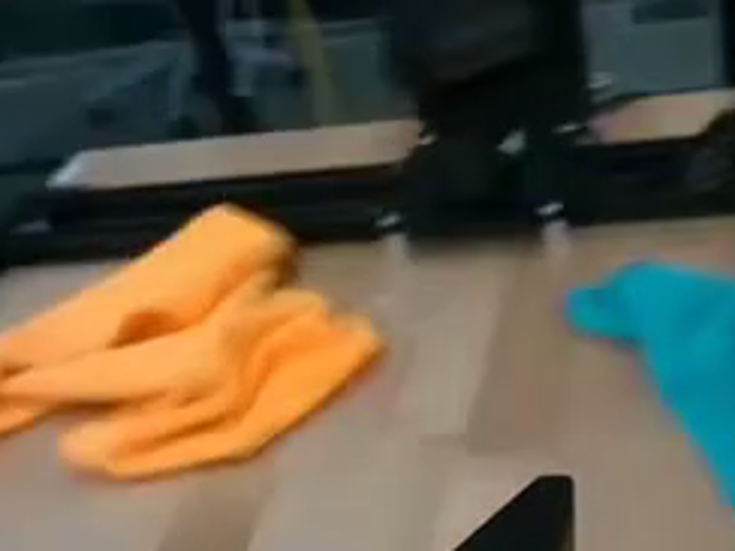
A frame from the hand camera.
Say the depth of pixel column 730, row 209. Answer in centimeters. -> 59.6 centimeters
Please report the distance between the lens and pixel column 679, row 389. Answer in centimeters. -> 46.7 centimeters
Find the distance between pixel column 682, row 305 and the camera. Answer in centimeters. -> 49.9 centimeters
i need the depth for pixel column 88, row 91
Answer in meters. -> 3.431 meters
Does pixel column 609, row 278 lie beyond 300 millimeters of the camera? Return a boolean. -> true
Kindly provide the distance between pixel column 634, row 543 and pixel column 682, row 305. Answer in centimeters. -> 14.3 centimeters
